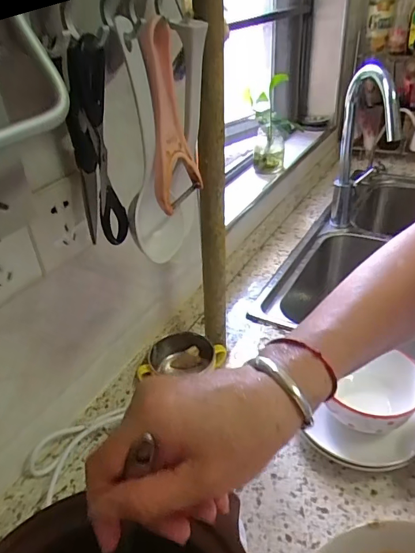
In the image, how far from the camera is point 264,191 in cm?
98.6

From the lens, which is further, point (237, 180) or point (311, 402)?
point (237, 180)

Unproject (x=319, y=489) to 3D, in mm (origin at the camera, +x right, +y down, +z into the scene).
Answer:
(131, 250, 515)

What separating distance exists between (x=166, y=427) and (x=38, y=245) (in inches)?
11.20

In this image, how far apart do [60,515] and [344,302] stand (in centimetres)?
24.3

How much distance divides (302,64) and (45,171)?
3.826 feet

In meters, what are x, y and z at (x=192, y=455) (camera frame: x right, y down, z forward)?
(-0.008, 0.088, 0.216)

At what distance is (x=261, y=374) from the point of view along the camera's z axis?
0.25 meters

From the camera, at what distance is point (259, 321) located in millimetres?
757

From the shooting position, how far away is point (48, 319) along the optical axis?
1.572ft

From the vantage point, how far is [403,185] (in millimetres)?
1172

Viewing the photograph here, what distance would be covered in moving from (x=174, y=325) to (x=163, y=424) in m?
0.50

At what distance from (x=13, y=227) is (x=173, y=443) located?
0.539 feet

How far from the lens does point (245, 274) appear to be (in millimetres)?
879

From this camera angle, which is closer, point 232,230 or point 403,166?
point 232,230

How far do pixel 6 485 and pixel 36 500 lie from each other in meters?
0.04

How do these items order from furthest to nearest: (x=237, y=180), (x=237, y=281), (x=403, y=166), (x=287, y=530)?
(x=403, y=166) > (x=237, y=180) > (x=237, y=281) > (x=287, y=530)

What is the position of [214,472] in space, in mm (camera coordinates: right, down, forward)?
(3, 96, 216)

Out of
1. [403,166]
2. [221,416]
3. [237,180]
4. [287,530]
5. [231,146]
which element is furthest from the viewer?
[403,166]

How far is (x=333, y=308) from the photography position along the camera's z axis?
0.28 m

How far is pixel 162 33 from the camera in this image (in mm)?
326

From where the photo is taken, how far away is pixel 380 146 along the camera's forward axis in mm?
1251

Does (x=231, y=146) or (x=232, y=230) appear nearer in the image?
(x=232, y=230)
